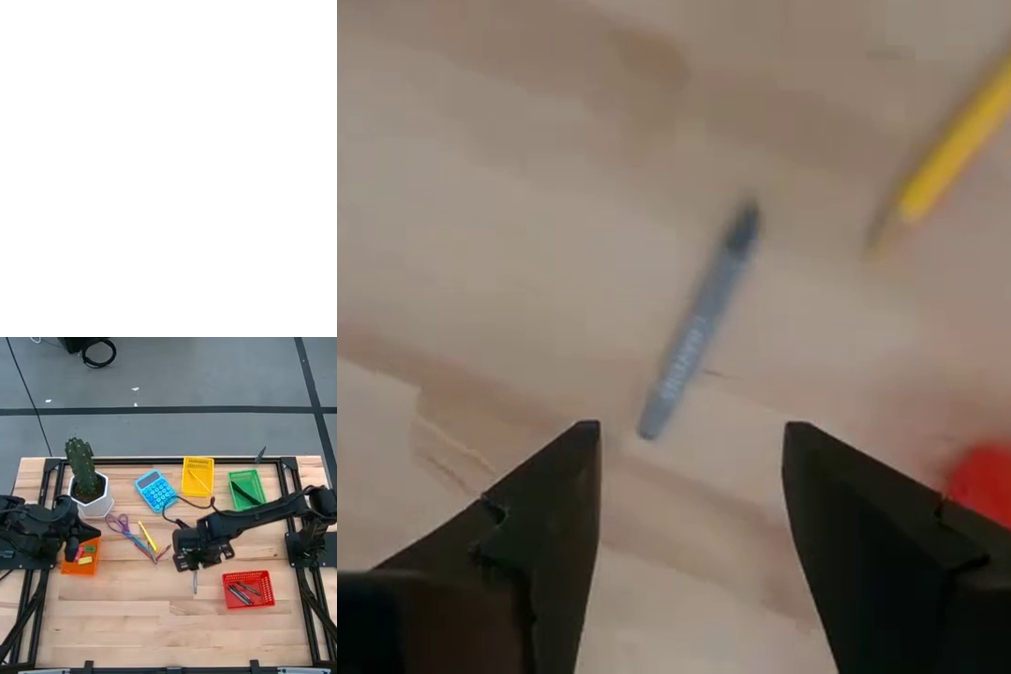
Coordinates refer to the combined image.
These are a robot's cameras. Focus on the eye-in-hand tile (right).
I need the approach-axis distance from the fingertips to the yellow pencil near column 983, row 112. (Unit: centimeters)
5.5

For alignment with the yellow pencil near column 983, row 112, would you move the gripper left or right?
right

